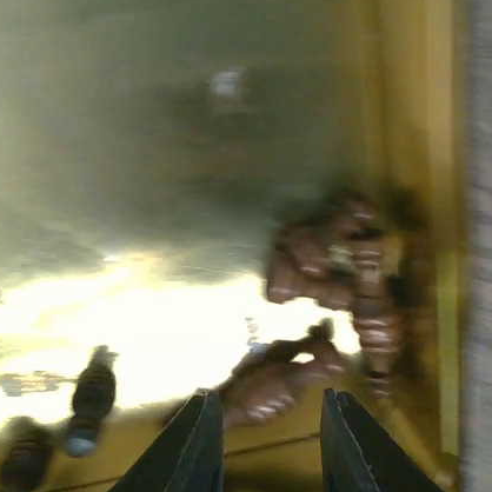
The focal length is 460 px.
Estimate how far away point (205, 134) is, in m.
0.136
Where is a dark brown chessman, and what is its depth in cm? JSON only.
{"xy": [24, 469], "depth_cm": 14.5}
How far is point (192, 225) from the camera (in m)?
0.143
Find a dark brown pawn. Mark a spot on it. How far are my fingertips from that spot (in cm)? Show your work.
Where the fingertips would meet: pixel (273, 420), depth ≈ 9.5 cm
Dark brown pawn: pixel (287, 284), depth ≈ 13.8 cm
Ahead = object depth − fingertip depth = 13.8 − 9.5 = 4.3 cm
Right of the fingertips ≈ 0.4 cm
Down from the fingertips ≈ -2.5 cm
Straight-line distance = √(ahead² + right² + down²) = √(4.3² + 0.4² + (-2.5)²) = 5.0 cm
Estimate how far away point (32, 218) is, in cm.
13.5
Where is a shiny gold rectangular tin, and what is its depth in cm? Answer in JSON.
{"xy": [84, 201], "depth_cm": 13.6}
